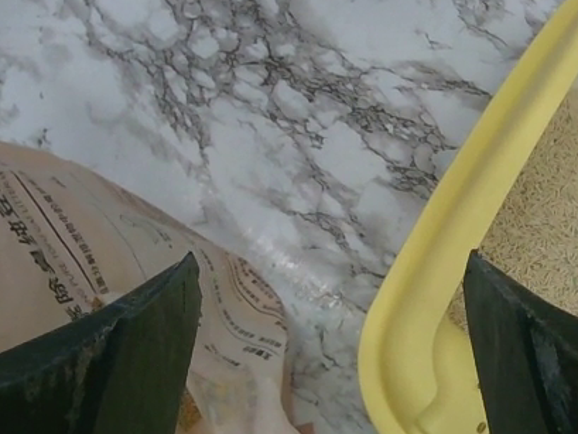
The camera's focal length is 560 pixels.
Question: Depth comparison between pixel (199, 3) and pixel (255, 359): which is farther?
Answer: pixel (199, 3)

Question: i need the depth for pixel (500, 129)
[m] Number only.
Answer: 0.309

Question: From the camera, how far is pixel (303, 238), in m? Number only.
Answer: 0.415

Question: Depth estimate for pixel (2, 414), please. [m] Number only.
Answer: 0.071

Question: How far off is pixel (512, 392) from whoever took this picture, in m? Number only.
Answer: 0.103

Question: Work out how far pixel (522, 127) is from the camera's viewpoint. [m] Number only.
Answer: 0.274

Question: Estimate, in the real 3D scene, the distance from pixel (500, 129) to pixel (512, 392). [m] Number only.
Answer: 0.237

